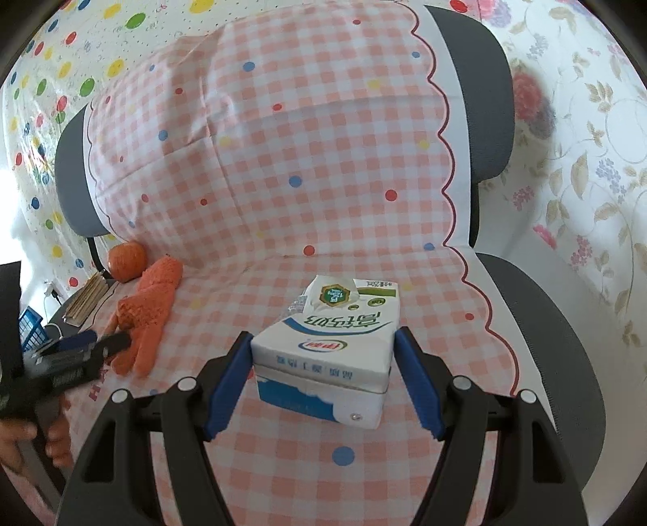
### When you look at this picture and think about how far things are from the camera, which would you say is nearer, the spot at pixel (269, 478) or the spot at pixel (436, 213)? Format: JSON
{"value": "spot at pixel (269, 478)"}

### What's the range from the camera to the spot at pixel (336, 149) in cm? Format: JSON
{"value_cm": 25.8}

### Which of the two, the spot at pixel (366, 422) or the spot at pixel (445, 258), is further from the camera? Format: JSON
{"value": "spot at pixel (445, 258)"}

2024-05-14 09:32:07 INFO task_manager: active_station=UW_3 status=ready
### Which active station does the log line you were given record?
UW_3

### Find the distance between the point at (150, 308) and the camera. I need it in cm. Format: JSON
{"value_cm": 22.7}

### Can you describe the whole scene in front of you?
A chair with dark grey padding is draped in a pink and white checked cloth, and a white, green and blue carton rests on it between two black gripper fingers with blue pads. A fuzzy orange item and a small round orange object lie to the left, near a hand holding a black device. Behind the chair are a cloth with colourful dots and a floral-patterned surface.

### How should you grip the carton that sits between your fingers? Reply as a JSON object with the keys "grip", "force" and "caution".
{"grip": "close on two opposite sides of the carton", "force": "gentle", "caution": "thin packaging may dent, and the top looks like it has been opened"}

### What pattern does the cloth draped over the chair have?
Pink and white checks with coloured dots

